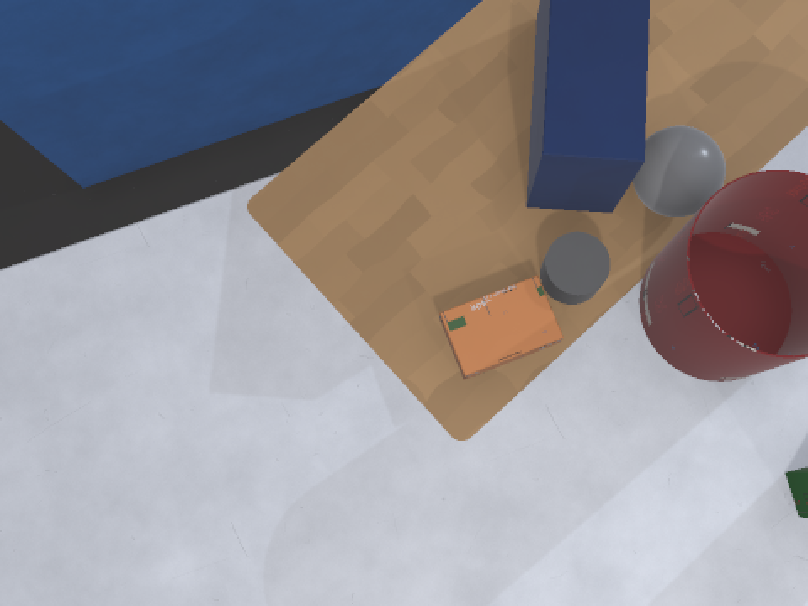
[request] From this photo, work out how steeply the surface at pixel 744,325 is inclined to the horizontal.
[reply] 0°
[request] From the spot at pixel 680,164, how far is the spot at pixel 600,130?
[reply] 90 mm
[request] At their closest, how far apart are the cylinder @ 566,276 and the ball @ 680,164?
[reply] 49 mm
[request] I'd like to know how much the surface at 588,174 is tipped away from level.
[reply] 90°
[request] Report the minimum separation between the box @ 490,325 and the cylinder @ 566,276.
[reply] 6 mm
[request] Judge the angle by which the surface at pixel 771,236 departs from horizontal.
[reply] 90°
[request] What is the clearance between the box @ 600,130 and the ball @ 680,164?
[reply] 9 mm
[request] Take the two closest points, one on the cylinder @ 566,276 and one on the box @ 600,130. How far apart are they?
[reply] 28 mm
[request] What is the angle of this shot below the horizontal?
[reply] 79°
